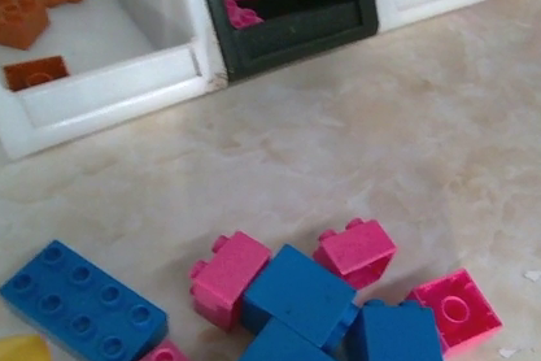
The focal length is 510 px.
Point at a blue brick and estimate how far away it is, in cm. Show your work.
Position in the image: (293, 291)
Opposite edges: (255, 278), (343, 337)
Size in pixels = sqrt((343 - 255)^2 + (337 - 278)^2) = 106 px
Physical size: about 4.4 cm
Distance from the camera = focal length * physical size / size in pixels = 510 * 4.4 / 106 = 21.2 cm
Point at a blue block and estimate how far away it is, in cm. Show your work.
Position in the image: (104, 323)
Opposite edges: (60, 344), (109, 275)
Size in pixels = sqrt((109 - 60)^2 + (344 - 275)^2) = 85 px
Physical size: about 3.3 cm
Distance from the camera = focal length * physical size / size in pixels = 510 * 3.3 / 85 = 19.8 cm
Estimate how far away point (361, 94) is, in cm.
35.0
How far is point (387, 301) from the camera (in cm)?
25.5
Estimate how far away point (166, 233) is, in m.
0.259
